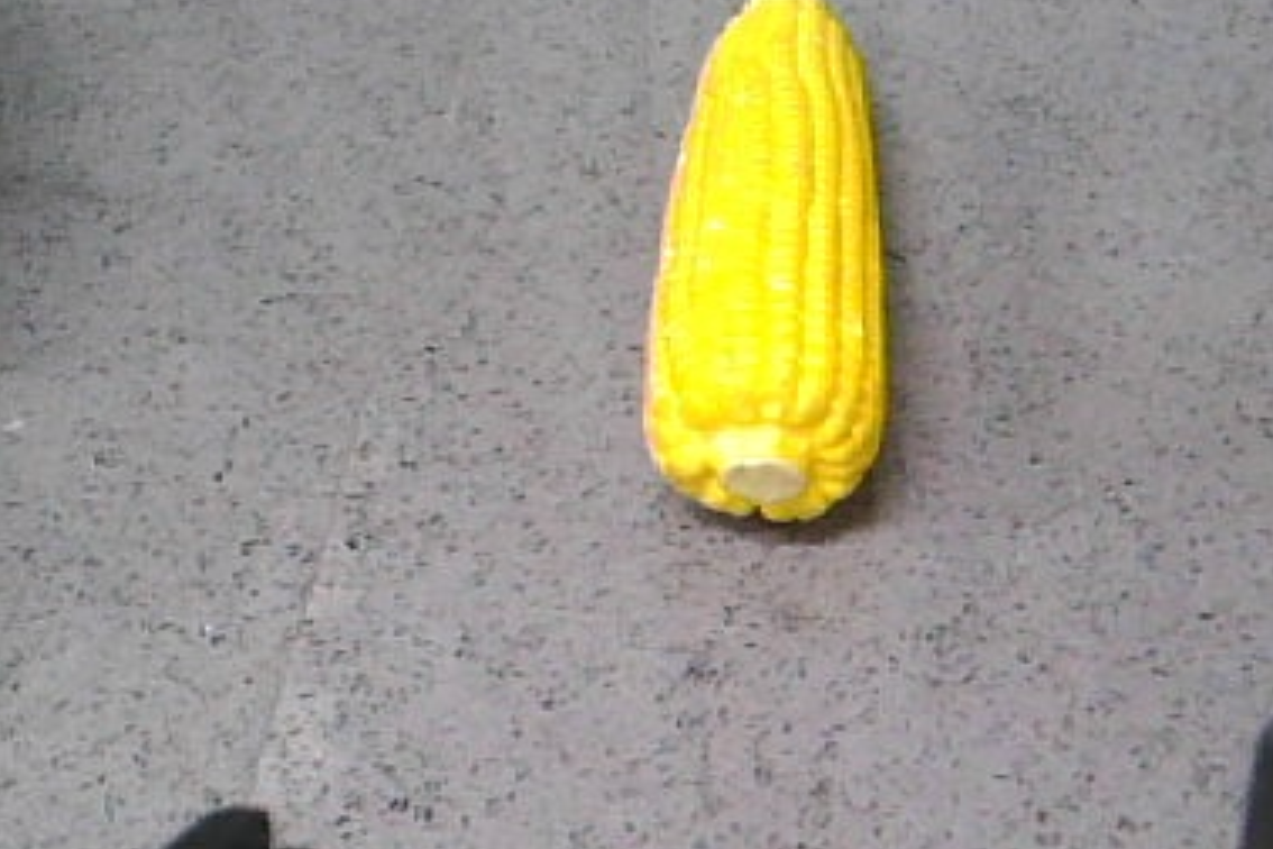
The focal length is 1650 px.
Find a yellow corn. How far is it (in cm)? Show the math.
Location: (769, 298)
Edges: (665, 245), (877, 245)
Size in the image = 877 - 665 = 212 px
Actual size: about 4.7 cm
Distance from the camera = focal length * actual size / size in the image = 1650 * 4.7 / 212 = 36.6 cm
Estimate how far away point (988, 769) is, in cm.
32.0
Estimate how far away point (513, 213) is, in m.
0.434
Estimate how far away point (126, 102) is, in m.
0.469
